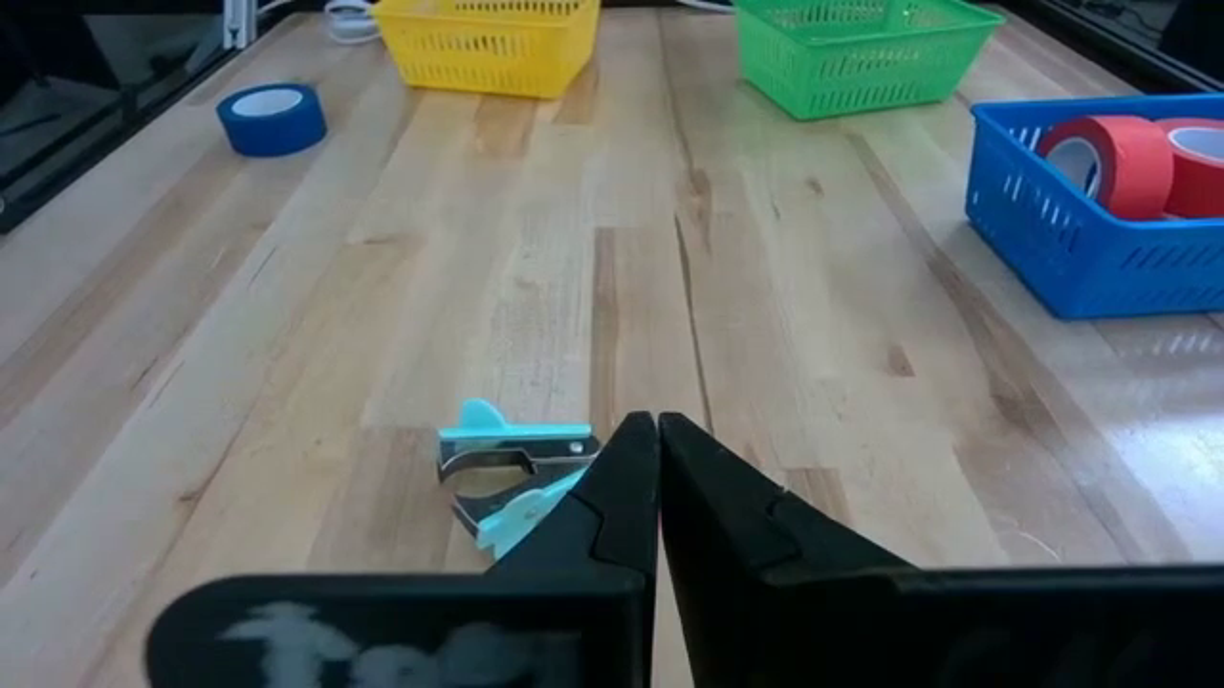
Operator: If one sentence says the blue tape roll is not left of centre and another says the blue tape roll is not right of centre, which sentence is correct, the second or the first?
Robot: the second
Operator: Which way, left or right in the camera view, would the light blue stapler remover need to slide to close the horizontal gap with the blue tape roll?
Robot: left
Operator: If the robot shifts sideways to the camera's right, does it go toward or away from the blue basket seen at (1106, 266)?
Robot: toward
